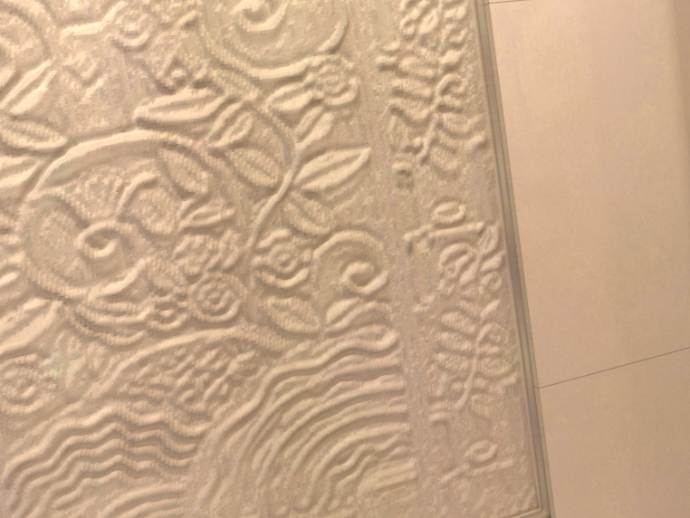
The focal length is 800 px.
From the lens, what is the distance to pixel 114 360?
1.16 meters

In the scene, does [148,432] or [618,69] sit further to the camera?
[618,69]

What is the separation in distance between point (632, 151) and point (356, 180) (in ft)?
1.65

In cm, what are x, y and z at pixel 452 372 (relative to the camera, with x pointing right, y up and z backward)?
(18, -19, -133)

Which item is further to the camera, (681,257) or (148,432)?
(681,257)

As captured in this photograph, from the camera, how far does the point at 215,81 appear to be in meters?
1.18

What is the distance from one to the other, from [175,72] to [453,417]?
701 mm

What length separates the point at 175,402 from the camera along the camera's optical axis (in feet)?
3.90

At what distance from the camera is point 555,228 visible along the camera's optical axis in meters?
1.35

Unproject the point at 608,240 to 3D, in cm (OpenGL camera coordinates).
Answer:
(46, 3, -138)

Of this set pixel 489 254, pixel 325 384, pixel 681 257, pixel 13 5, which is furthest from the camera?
pixel 681 257

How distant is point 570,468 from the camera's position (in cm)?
138

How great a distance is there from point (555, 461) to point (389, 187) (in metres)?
0.56

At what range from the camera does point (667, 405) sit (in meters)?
1.44

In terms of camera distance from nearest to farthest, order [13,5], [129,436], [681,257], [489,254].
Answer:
[13,5] → [129,436] → [489,254] → [681,257]

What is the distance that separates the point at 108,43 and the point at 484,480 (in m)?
0.91

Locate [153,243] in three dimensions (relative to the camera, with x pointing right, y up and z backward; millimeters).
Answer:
(-277, 23, -1170)

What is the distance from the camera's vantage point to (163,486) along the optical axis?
1189 mm

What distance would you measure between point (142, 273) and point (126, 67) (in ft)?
0.96

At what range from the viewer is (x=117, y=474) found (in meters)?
1.16

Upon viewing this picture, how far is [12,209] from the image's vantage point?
1.11 m

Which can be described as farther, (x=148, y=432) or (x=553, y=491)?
(x=553, y=491)

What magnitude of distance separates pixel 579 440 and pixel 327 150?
2.19ft
